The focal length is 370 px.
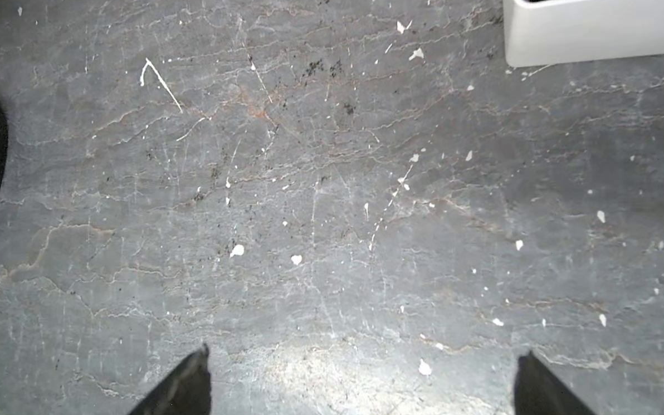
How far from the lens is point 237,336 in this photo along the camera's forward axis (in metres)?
0.309

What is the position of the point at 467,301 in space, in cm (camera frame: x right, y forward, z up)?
(9.0, 24.8, -5.7)

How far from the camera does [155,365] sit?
0.335 m

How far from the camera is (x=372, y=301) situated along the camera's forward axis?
27.1cm

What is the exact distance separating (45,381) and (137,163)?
0.642ft

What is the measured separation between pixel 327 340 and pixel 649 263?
0.211 metres

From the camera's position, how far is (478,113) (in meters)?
0.248

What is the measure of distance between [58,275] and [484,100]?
1.315ft

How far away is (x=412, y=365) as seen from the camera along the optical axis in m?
0.259

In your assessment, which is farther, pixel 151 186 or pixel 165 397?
pixel 151 186

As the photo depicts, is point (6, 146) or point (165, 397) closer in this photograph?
point (165, 397)

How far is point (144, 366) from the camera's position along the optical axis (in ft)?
1.113

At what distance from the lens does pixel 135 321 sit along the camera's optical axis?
0.346 meters

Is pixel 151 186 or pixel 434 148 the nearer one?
pixel 434 148

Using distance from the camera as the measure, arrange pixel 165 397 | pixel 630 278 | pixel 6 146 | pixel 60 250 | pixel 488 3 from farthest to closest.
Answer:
pixel 6 146, pixel 60 250, pixel 488 3, pixel 630 278, pixel 165 397

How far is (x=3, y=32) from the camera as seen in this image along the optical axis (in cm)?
44.4

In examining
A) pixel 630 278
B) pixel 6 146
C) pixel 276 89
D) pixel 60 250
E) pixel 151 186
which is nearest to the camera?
pixel 630 278

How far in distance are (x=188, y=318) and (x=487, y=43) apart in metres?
0.304

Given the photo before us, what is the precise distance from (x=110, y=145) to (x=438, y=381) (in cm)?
34.0

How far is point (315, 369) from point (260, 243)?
95mm

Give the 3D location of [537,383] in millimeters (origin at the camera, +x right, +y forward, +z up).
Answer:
(47, 86, -37)

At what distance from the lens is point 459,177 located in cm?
25.2

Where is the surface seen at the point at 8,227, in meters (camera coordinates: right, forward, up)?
(-0.318, 0.414, -0.015)
